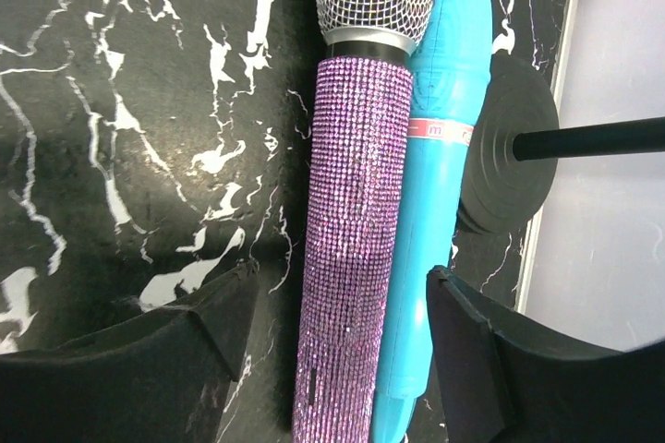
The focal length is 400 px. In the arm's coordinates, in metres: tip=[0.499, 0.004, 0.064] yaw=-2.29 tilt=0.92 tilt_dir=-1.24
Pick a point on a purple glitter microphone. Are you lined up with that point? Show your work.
Purple glitter microphone: pixel (371, 28)
Where the gripper would land, going straight down: (313, 263)
Offset right in the image ≈ 0.019 m
Offset up in the image ≈ 0.092 m
Image right, in the arm's axes = (cos(yaw), sin(yaw)) = (cos(-2.29), sin(-2.29)) = (-0.659, -0.752)
Image up, in the arm's axes = (-sin(yaw), cos(yaw)) = (0.752, -0.659)
Move = offset right * image right + offset up * image up = 0.019 * (-0.659, -0.752) + 0.092 * (0.752, -0.659) = (0.057, -0.075) m
Target = tip + move = (0.499, 0.004) + (0.057, -0.075) = (0.556, -0.071) m
Distance to move = sqrt(0.057^2 + (-0.075)^2) = 0.094 m
Lined up (within 0.02 m)? 0.094 >= 0.02, so no
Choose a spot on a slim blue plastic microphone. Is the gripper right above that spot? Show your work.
Slim blue plastic microphone: pixel (450, 60)
Where the gripper would land, going straight down: (313, 263)
Offset right in the image ≈ 0.064 m
Offset up in the image ≈ 0.088 m
Image right, in the arm's axes = (cos(yaw), sin(yaw)) = (cos(-2.29), sin(-2.29)) = (-0.659, -0.752)
Image up, in the arm's axes = (-sin(yaw), cos(yaw)) = (0.752, -0.659)
Move = offset right * image right + offset up * image up = 0.064 * (-0.659, -0.752) + 0.088 * (0.752, -0.659) = (0.024, -0.106) m
Target = tip + move = (0.499, 0.004) + (0.024, -0.106) = (0.523, -0.102) m
Distance to move = sqrt(0.024^2 + (-0.106)^2) = 0.109 m
Lined up (within 0.02 m)? 0.109 >= 0.02, so no
